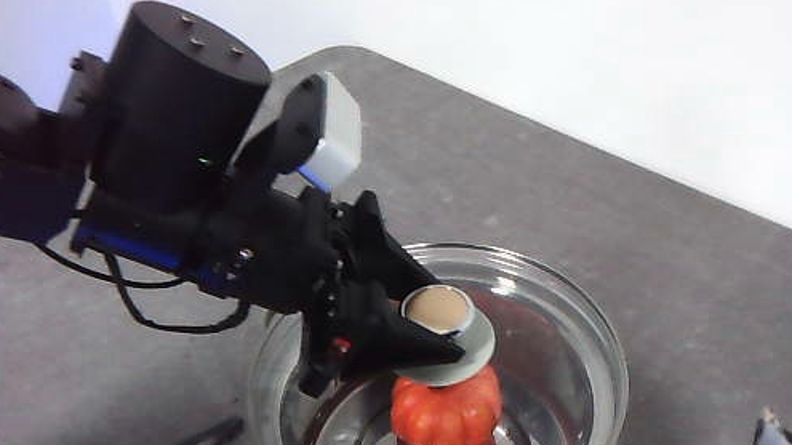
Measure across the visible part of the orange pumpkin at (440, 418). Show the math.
Real size ≈ 7.8 cm
Edges: (393, 426), (502, 410)
Apparent size = √((502 - 393)² + (426 - 410)²) = 110 px
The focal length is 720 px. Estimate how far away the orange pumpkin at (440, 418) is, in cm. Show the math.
Distance from the camera = focal length · real size / apparent size = 720 · 7.8 / 110 = 51.1 cm
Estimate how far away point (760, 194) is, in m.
0.823
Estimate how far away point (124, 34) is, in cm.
30.7
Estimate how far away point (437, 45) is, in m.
0.982
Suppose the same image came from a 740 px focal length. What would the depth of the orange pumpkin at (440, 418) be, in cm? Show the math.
Distance from the camera = focal length · real size / apparent size = 740 · 7.8 / 110 = 52.5 cm
